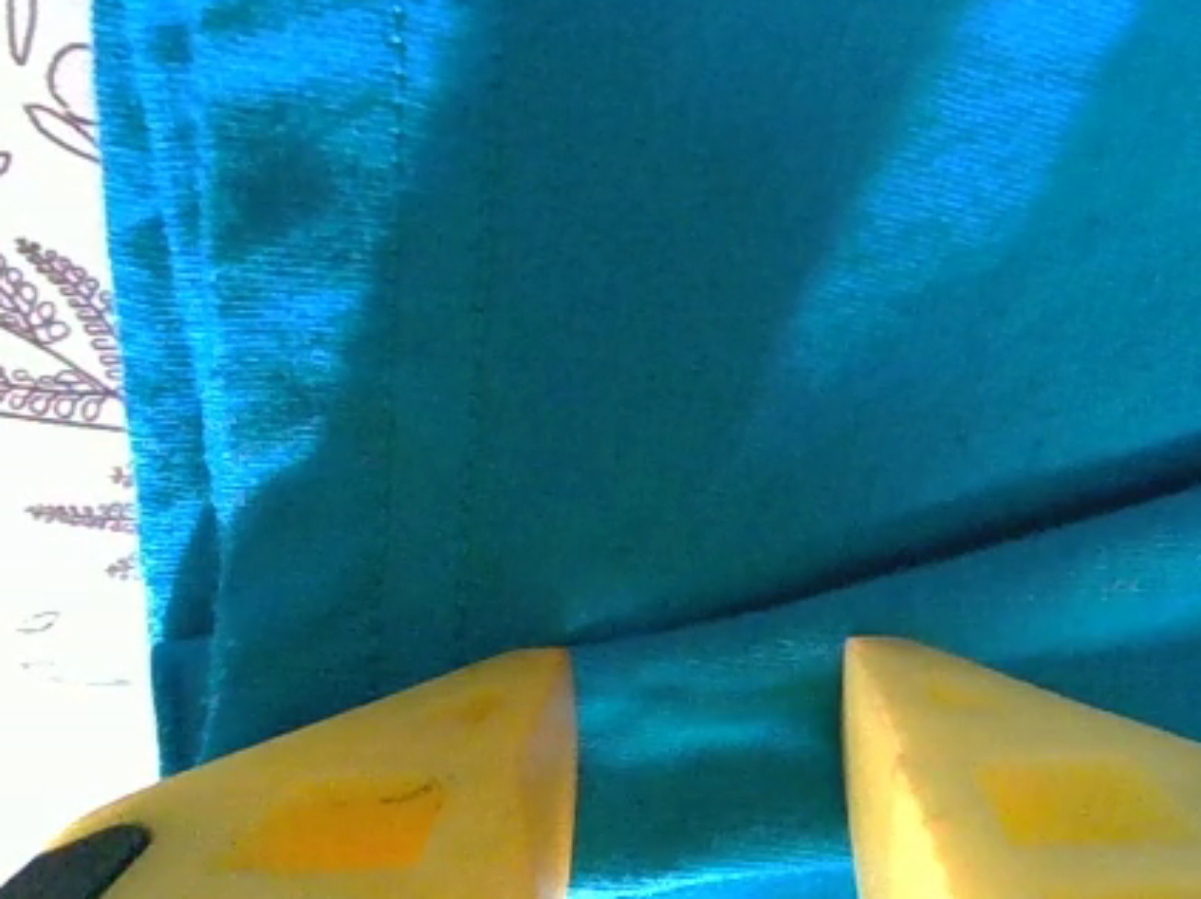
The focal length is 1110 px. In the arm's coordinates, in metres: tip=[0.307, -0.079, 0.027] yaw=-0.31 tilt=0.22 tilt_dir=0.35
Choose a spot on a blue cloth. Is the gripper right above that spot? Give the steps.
Blue cloth: at (789, 135)
Going straight down, the gripper lands at: (700, 662)
Error right in the picture: about 0.008 m
Error up in the picture: about 0.047 m
Picture right, in the arm's axes = (cos(yaw), sin(yaw)) = (cos(-0.31), sin(-0.31)) = (0.952, -0.305)
Picture up, in the arm's axes = (-sin(yaw), cos(yaw)) = (0.305, 0.952)
Move = error right * picture right + error up * picture up = 0.008 * (0.952, -0.305) + 0.047 * (0.305, 0.952) = (0.022, 0.042) m
Goal = tip + move = (0.307, -0.079) + (0.022, 0.042) = (0.329, -0.037) m
Distance to move = sqrt(0.022^2 + 0.042^2) = 0.047 m
Lined up (within 0.02 m)? 0.047 >= 0.02, so no
